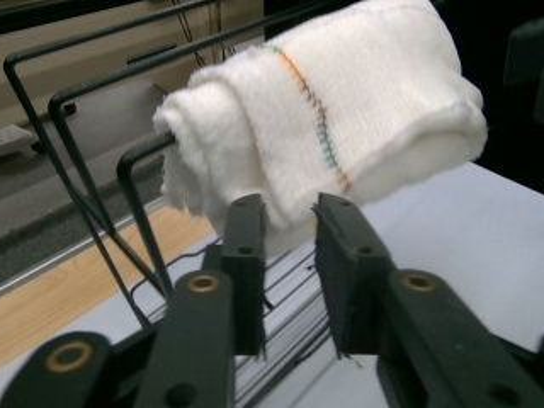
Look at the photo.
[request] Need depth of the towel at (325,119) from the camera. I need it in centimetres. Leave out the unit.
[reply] 13.2
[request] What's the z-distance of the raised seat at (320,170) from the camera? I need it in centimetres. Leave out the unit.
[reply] Not visible.
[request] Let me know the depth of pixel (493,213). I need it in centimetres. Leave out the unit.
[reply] 46.6
